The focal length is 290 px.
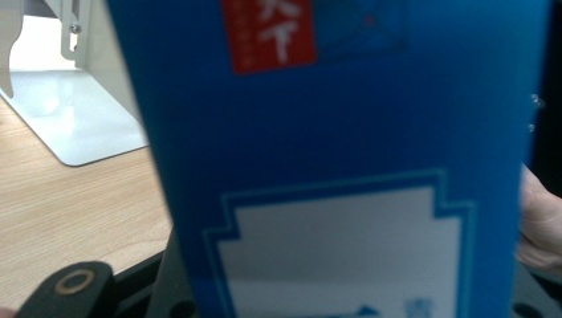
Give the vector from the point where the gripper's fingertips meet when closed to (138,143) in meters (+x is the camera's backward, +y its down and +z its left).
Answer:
(-0.166, -0.022, 0.149)

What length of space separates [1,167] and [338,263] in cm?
26.1

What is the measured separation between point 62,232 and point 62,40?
214mm

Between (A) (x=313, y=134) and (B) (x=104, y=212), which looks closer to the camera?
(A) (x=313, y=134)

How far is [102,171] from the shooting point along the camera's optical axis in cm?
24.0

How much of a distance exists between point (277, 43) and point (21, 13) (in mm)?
227

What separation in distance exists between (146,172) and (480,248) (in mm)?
264

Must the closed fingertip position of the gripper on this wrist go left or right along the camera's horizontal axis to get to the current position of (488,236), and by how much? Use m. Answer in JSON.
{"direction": "right", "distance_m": 0.024}

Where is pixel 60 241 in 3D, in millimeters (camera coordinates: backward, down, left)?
(-187, 54, 146)

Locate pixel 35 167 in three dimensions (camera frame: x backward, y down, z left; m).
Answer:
(-0.216, 0.006, 0.187)

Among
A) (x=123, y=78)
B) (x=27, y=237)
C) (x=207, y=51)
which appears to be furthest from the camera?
(x=123, y=78)

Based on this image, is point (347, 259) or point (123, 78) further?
point (123, 78)

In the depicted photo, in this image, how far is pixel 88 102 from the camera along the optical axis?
28.8cm

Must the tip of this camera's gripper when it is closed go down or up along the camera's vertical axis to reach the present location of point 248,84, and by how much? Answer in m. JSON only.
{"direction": "up", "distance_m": 0.018}

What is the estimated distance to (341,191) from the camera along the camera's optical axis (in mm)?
45

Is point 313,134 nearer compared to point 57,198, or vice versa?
point 313,134

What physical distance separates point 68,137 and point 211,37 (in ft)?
0.891

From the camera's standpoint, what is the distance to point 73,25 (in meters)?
0.289

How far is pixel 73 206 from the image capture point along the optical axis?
0.682 ft

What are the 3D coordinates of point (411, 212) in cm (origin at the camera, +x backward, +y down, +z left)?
(-4.6, 0.9, -2.1)

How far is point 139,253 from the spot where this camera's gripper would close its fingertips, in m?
0.157

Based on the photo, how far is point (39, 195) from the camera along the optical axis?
20.2cm

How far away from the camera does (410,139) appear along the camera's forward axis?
4.2 centimetres

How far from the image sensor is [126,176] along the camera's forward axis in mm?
248

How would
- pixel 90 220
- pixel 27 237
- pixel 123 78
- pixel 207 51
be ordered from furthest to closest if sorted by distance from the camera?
pixel 123 78
pixel 90 220
pixel 27 237
pixel 207 51

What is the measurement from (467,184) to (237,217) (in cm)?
3.6

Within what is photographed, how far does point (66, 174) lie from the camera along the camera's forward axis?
0.224 m
